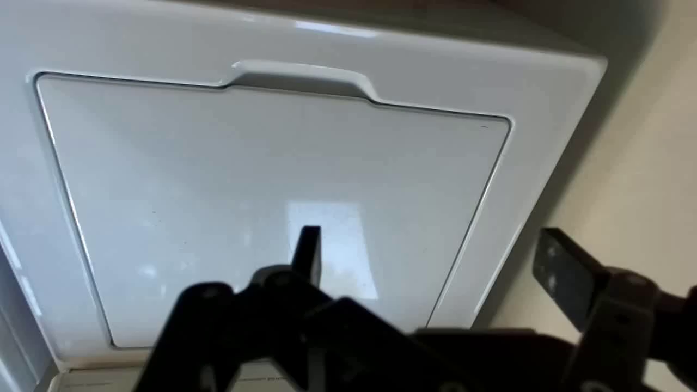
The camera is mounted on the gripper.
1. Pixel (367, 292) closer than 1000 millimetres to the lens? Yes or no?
yes
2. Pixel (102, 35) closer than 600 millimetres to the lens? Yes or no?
yes
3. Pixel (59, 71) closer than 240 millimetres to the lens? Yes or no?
no
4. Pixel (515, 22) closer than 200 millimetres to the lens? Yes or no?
no
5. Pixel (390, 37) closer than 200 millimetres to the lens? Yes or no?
no
